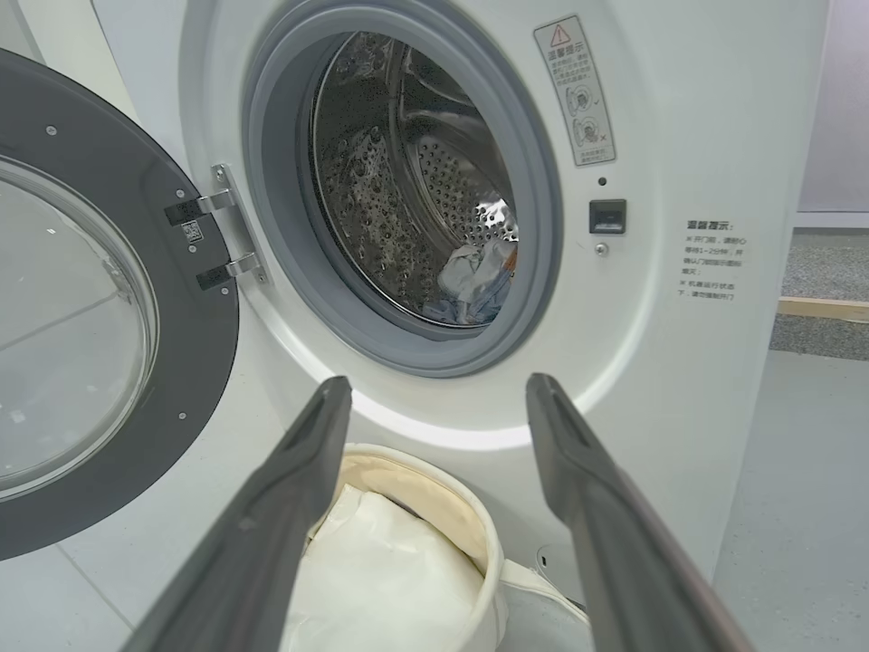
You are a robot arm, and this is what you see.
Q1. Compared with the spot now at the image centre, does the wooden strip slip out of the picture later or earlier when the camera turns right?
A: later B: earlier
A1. A

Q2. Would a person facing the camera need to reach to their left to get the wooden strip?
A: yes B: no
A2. A

